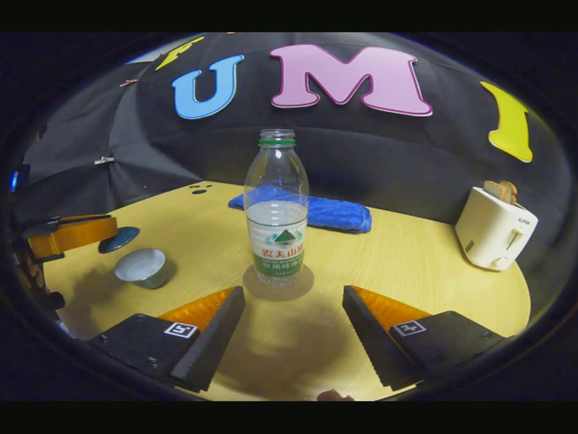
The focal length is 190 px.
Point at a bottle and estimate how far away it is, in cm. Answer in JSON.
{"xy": [276, 188], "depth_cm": 15.8}
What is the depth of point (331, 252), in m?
0.321
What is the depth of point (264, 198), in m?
0.161
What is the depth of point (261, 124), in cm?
48.4
